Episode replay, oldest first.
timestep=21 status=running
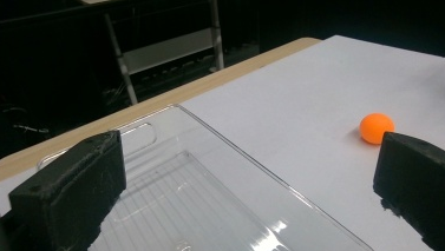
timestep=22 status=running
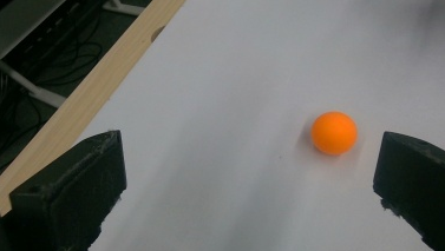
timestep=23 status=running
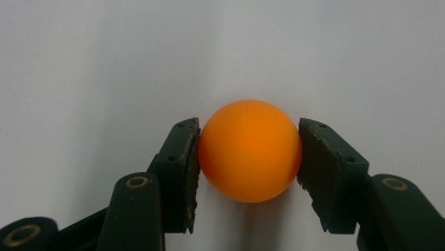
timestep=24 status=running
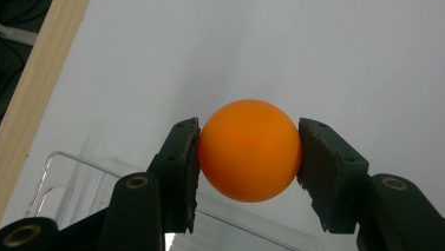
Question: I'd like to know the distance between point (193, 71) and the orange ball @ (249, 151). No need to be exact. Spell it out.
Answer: Twenty-four centimetres

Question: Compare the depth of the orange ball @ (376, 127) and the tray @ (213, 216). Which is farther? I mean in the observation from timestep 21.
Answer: The orange ball

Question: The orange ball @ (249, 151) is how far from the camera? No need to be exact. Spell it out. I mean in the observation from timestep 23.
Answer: Eight centimetres

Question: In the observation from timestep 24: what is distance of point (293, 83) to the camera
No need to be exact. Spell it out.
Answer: Twenty-seven centimetres

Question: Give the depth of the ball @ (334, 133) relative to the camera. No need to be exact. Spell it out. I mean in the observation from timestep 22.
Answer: Twenty-two centimetres

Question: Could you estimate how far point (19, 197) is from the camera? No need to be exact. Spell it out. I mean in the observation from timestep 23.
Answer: Fourteen centimetres

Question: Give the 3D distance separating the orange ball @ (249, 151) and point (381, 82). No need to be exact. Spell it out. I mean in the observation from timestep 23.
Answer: Nine centimetres

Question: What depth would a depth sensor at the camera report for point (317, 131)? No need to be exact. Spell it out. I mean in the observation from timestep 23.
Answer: Eight centimetres

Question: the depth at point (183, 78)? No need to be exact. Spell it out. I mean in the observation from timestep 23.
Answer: Fourteen centimetres

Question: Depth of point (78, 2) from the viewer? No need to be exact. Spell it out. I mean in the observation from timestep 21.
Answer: One hundred eighteen centimetres

